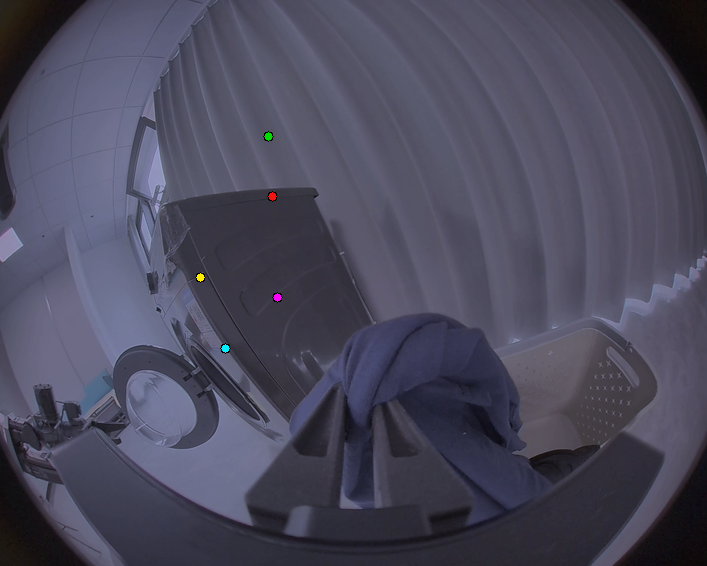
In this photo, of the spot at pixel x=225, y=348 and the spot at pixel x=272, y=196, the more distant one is the spot at pixel x=272, y=196.
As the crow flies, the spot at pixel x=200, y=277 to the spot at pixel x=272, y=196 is 23.8 cm.
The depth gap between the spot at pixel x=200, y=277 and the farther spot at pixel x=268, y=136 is 41.3 cm.
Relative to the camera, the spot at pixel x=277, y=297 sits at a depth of 33.3 cm.
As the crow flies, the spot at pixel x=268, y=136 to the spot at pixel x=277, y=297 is 74.0 cm.
